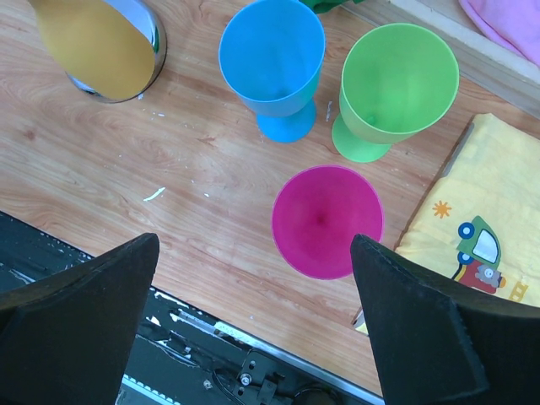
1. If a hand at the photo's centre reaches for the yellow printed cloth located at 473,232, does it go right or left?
right
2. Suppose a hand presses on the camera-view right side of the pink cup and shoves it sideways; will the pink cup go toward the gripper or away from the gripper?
toward the gripper
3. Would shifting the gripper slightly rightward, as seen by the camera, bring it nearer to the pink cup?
yes
